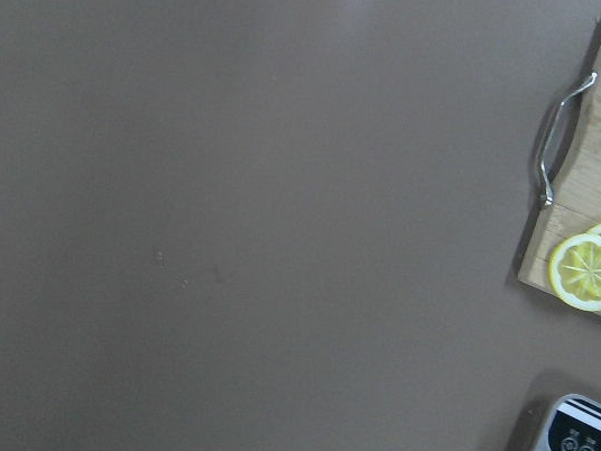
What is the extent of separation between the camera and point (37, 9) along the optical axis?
1.283ft

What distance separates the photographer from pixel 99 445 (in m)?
0.38

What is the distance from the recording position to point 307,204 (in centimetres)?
40.4

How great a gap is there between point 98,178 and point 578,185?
1.207 feet

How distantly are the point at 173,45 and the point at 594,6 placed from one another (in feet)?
1.13

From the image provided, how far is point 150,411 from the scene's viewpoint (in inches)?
15.25

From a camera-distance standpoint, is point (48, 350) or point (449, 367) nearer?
point (48, 350)

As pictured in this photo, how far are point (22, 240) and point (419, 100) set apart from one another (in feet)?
1.05

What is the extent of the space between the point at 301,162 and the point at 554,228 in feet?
0.66

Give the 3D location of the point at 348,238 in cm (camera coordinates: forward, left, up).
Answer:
(40.6, -3.7, -1.0)

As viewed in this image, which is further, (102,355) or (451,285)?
(451,285)

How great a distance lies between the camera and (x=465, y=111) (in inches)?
16.45

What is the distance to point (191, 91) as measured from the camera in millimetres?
399

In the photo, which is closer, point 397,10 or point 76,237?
point 76,237

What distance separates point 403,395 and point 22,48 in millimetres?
392

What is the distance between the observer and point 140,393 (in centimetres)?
38.7

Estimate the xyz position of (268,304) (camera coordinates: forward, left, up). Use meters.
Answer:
(0.398, 0.024, -0.060)

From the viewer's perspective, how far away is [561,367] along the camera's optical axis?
41.6 centimetres

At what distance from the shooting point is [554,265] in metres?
0.40

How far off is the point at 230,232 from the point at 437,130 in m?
0.18

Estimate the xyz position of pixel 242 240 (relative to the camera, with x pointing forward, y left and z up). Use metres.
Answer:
(0.398, 0.044, -0.012)
